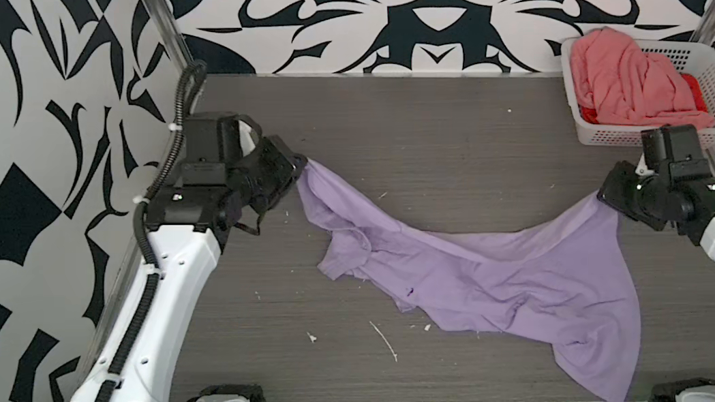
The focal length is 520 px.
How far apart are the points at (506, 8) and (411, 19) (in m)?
0.211
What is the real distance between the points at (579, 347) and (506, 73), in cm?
66.9
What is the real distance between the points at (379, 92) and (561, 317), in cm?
65.6
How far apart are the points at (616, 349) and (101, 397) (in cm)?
72.7
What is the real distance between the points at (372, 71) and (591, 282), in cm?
68.6
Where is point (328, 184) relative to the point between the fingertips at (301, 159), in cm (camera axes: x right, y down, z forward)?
3.7, 4.2, 3.4
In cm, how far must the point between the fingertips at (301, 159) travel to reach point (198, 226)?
28.6
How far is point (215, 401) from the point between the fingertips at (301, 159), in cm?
33.9
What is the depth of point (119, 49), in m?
1.002
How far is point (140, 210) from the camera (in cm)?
54.7
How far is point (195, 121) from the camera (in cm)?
58.1
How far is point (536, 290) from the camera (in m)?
0.907
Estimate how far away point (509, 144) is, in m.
1.104
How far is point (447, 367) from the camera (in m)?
0.826
